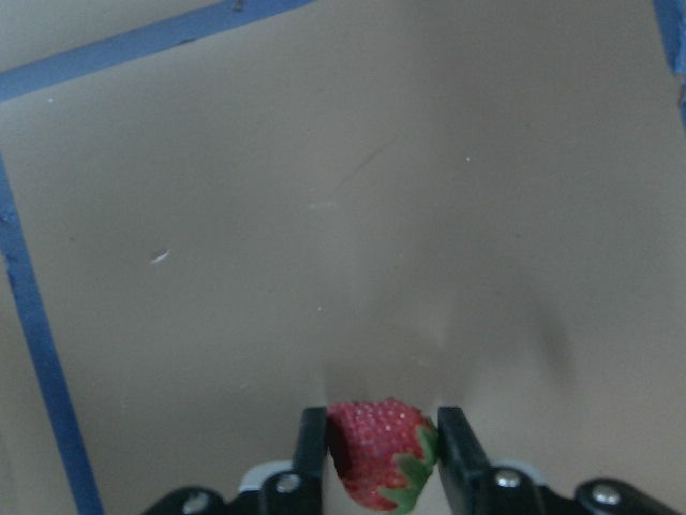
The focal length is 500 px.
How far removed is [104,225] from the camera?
174mm

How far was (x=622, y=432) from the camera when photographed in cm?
17.2

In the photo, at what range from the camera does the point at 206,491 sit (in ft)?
0.36

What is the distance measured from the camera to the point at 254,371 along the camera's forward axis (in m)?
0.17

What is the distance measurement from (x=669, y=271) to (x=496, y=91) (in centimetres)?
8.5

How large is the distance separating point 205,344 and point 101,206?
60mm

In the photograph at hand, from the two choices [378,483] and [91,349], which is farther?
[91,349]

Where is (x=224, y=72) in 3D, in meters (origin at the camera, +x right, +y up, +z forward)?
(-0.041, 0.064, 0.170)

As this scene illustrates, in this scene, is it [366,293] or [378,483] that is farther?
[366,293]

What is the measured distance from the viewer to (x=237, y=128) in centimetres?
17.1

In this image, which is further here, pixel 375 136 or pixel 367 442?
pixel 375 136

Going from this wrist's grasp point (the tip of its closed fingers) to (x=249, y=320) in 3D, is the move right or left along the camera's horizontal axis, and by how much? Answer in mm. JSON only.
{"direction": "left", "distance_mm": 45}

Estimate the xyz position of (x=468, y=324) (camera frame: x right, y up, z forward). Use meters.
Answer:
(0.043, -0.022, 0.171)

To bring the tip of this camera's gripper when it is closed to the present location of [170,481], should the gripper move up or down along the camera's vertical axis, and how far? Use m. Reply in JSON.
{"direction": "down", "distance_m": 0.021}

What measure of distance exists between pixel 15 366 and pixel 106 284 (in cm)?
4.5

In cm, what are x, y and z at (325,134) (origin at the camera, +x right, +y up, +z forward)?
(-0.7, 4.2, 17.0)

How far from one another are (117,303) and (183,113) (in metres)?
0.07

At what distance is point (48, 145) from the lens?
0.569 ft

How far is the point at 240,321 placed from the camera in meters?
0.17

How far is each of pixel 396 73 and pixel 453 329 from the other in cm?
8.9

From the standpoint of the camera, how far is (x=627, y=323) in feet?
0.56

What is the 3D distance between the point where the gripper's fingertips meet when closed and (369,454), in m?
0.02

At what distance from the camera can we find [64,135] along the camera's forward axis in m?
0.17

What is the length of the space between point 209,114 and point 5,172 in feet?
0.25

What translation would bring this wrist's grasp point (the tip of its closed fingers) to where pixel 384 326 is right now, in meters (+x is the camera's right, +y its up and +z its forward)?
(0.002, 0.034, 0.012)
